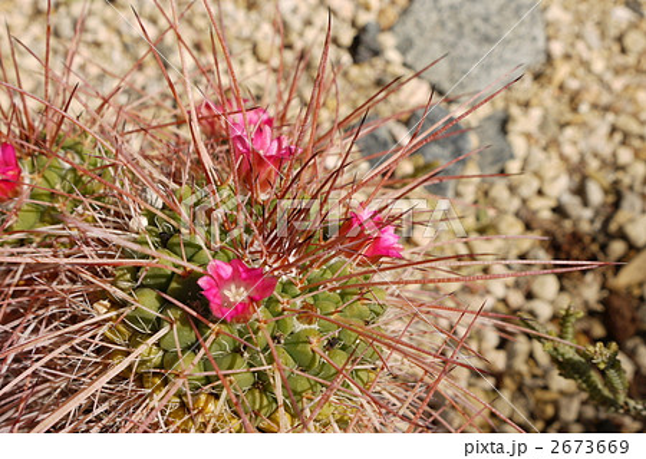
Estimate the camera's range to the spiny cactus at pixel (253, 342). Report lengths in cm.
25.3 cm
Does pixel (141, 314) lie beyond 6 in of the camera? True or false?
true
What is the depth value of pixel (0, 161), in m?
0.281 m
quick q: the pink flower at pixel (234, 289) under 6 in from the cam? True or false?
false
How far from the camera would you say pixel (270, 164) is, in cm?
27.2 cm
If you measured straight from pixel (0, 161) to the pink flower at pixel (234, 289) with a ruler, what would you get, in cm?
8.6 cm
